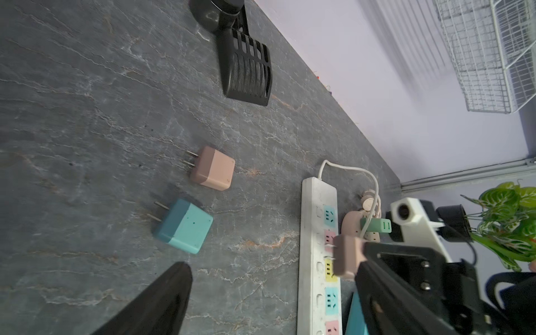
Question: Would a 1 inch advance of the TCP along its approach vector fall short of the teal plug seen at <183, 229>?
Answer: yes

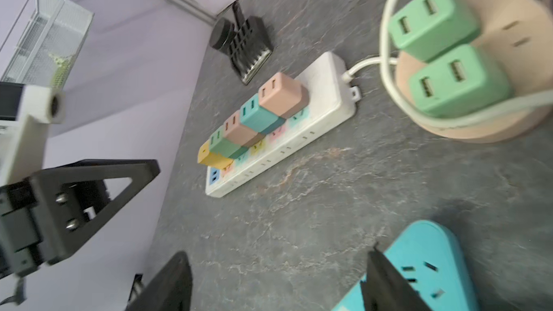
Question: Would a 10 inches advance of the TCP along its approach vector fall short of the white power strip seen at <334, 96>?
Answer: no

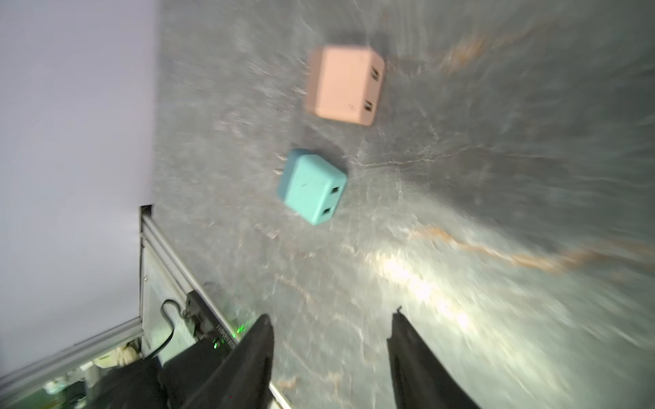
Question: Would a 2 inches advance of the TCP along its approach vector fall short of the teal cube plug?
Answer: yes

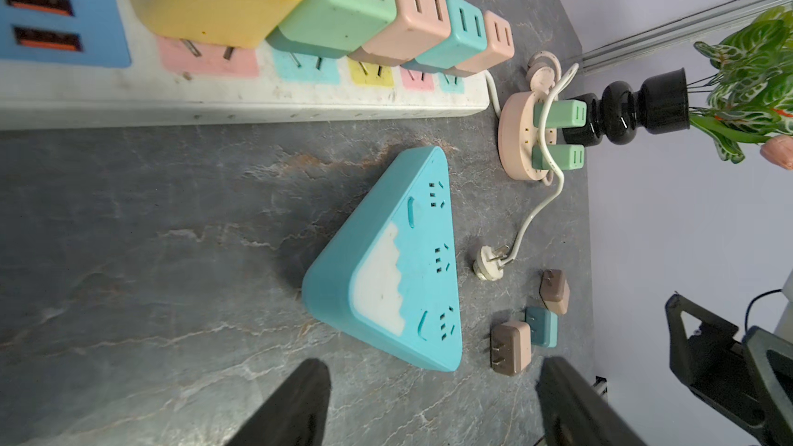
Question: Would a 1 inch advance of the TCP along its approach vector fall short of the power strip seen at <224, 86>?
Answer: yes

